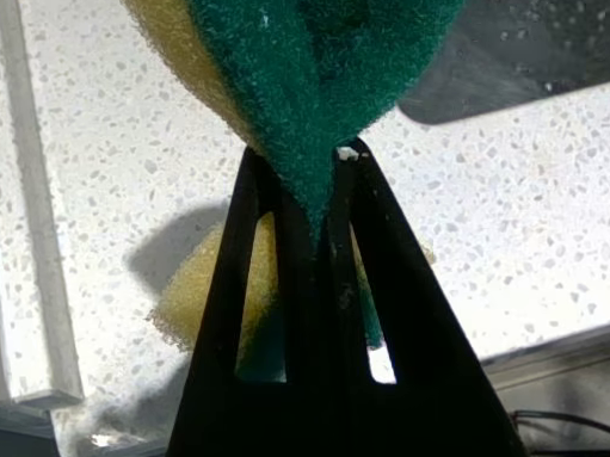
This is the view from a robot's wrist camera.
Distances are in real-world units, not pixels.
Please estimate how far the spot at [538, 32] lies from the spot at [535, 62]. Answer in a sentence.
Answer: It comes to 28 mm.
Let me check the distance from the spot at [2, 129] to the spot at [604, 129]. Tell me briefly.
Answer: Around 249 mm.
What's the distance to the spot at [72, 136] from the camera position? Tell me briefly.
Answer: Estimated at 331 mm.
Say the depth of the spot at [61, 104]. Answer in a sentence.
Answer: The spot at [61, 104] sits about 335 mm away.
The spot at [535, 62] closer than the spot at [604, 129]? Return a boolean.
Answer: false
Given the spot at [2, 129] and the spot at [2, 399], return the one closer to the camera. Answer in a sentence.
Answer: The spot at [2, 399] is closer.
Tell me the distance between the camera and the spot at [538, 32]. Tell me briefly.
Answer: Maybe 615 mm.
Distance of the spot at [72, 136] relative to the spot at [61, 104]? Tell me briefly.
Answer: About 17 mm.
